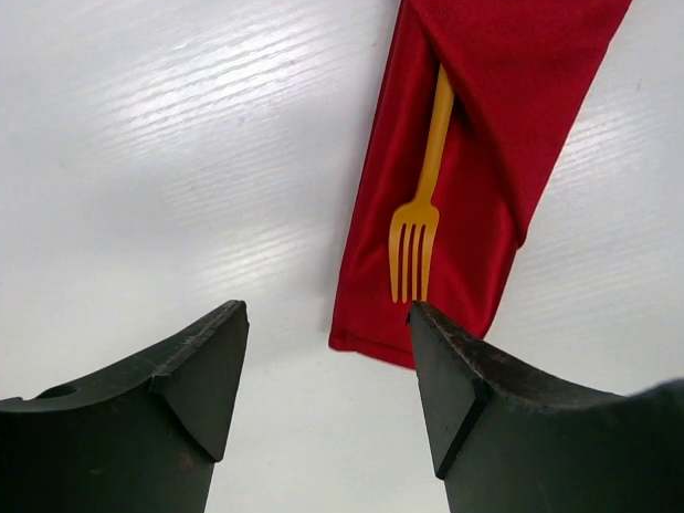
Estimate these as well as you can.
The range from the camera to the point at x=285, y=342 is 253 millimeters.
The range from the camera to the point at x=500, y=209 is 195 millimeters.
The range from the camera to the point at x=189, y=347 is 100 millimeters.
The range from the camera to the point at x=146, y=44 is 186 millimeters.
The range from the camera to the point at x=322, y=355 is 256 millimeters.
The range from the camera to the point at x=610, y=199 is 212 millimeters.
